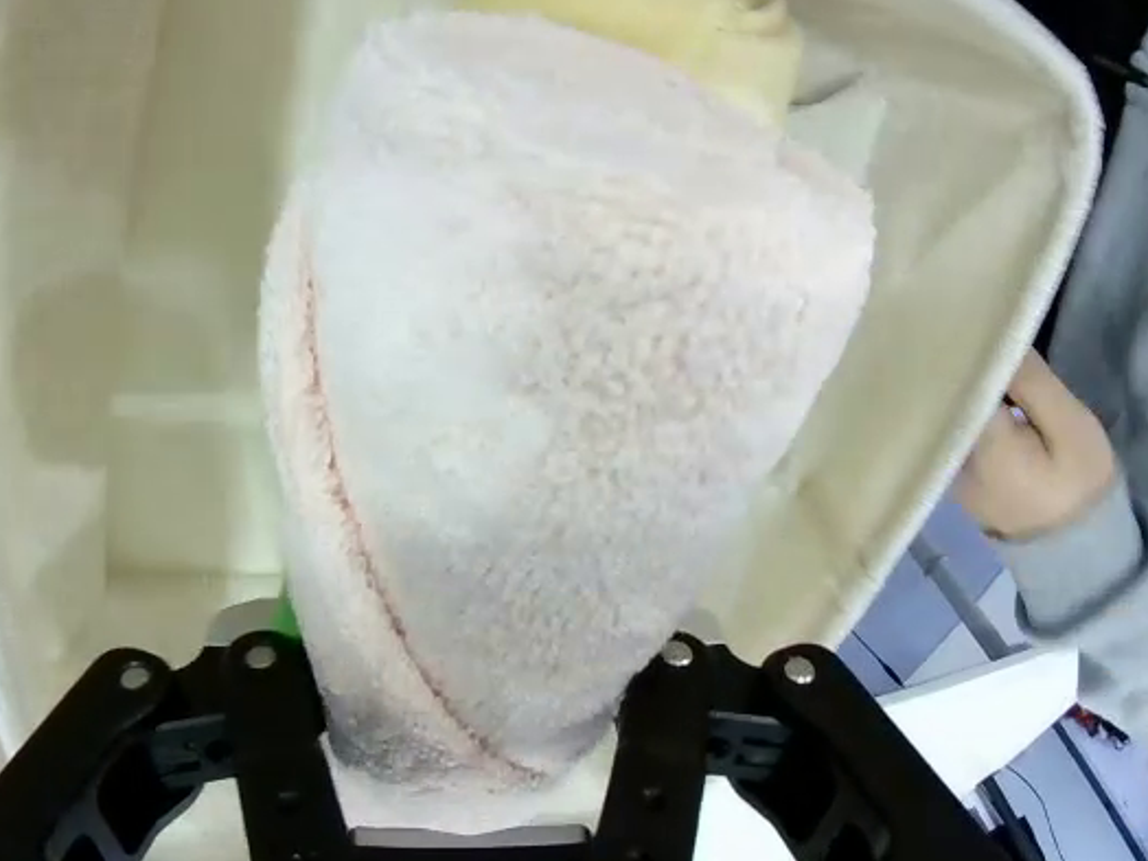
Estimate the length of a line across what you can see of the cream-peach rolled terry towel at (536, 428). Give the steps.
Actual size ≈ 6.9 cm
Edge pixels: (261, 298), (740, 525)
Apparent size = √((740 − 261)² + (525 − 298)²) = 530 px
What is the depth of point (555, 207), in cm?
7.8
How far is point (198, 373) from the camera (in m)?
0.24
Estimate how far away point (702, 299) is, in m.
0.08
